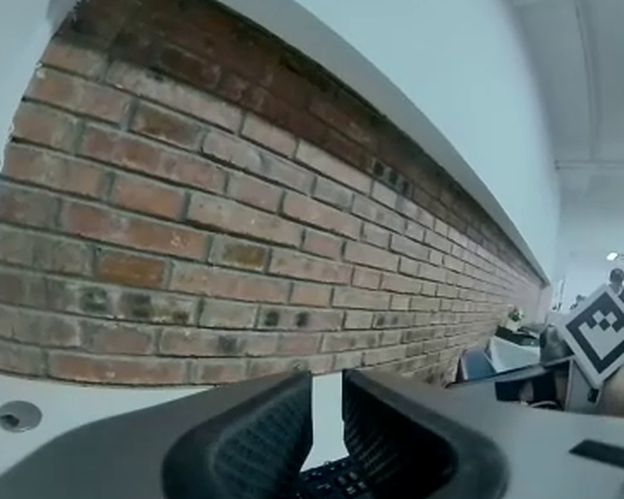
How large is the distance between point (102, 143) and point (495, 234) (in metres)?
2.146

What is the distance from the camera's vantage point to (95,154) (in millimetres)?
377

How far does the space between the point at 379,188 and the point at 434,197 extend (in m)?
0.374

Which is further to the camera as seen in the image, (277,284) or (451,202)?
(451,202)

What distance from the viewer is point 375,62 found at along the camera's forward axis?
50.1 centimetres

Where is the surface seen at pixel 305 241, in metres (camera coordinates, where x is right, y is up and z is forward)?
(-0.018, 0.020, 0.659)

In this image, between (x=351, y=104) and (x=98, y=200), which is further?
(x=351, y=104)

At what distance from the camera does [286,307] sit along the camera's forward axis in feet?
2.109

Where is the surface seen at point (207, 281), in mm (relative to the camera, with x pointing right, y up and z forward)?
(-217, -66, 523)

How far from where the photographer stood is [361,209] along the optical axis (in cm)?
76.9

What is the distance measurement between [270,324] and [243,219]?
0.260 meters

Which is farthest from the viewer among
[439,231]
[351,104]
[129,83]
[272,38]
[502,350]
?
[502,350]

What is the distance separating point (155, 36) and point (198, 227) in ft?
1.314

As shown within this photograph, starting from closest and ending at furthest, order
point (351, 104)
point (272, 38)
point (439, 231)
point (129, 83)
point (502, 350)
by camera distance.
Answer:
point (129, 83), point (272, 38), point (351, 104), point (439, 231), point (502, 350)

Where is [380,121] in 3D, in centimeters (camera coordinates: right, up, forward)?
(21.9, 41.7, 77.7)

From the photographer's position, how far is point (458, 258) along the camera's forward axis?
4.112ft

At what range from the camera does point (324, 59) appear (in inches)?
20.82

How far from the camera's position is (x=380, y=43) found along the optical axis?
19.71 inches

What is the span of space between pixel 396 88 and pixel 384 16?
7.44 inches

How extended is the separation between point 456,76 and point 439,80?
0.141 m

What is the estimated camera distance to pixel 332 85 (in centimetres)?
65.0

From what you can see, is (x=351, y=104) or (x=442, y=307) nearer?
(x=351, y=104)

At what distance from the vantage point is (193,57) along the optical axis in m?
0.443
